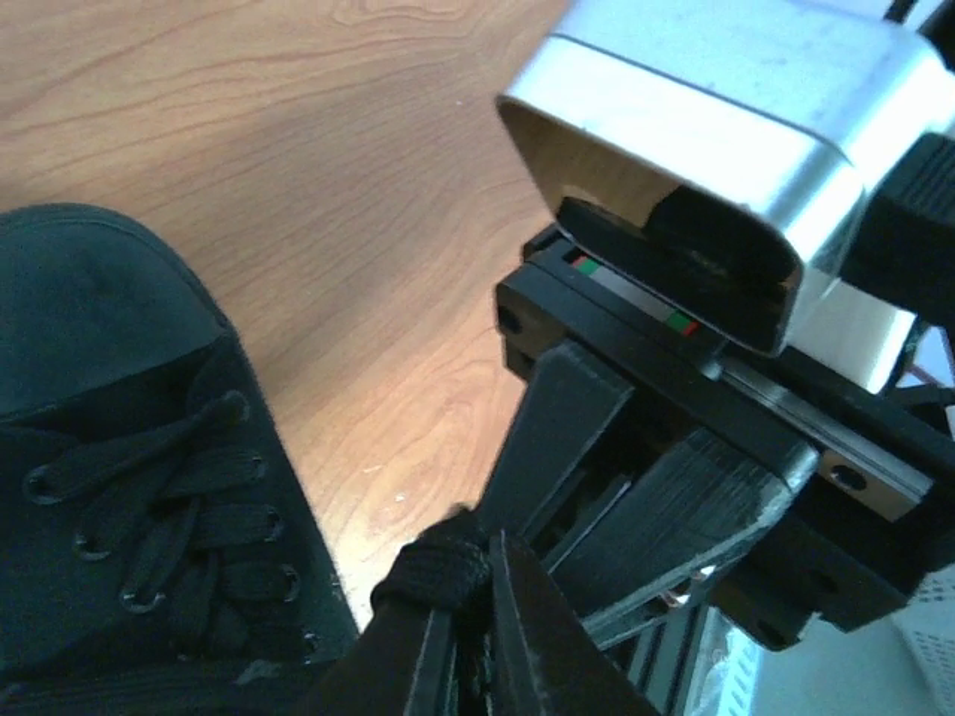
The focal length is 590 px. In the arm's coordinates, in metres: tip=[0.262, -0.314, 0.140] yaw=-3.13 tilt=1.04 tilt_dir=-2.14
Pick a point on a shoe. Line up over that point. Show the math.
Shoe: pixel (170, 582)
Where the gripper would land: (277, 575)
Gap right in the image ≈ -0.021 m
Gap up in the image ≈ -0.002 m
Image right, in the arm's axes = (cos(yaw), sin(yaw)) = (cos(-3.13), sin(-3.13)) = (-1.000, -0.012)
Image up, in the arm's axes = (-sin(yaw), cos(yaw)) = (0.012, -1.000)
Move = gap right × image right + gap up × image up = -0.021 × (-1.000, -0.012) + (-0.002) × (0.012, -1.000) = (0.021, 0.002) m
Target = tip + move = (0.262, -0.314) + (0.021, 0.002) = (0.283, -0.312) m
Length of the move = √(0.021² + 0.002²) = 0.021 m
Already lined up (within 0.02 m)? 0.021 ≥ 0.02, so no
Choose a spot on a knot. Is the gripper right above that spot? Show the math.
Knot: pixel (442, 570)
Where the gripper would land: (277, 575)
Gap right in the image ≈ -0.016 m, after correcting for the viewing angle (in raw pixels, the point is right of the landing spot)
Gap up in the image ≈ -0.001 m
Image right, in the arm's axes = (cos(yaw), sin(yaw)) = (cos(-3.13), sin(-3.13)) = (-1.000, -0.012)
Image up, in the arm's axes = (-sin(yaw), cos(yaw)) = (0.012, -1.000)
Move = gap right × image right + gap up × image up = -0.016 × (-1.000, -0.012) + (-0.001) × (0.012, -1.000) = (0.016, 0.001) m
Target = tip + move = (0.262, -0.314) + (0.016, 0.001) = (0.278, -0.313) m
Length of the move = √(0.016² + 0.001²) = 0.016 m
Lined up (within 0.02 m)? 0.016 < 0.02, so yes
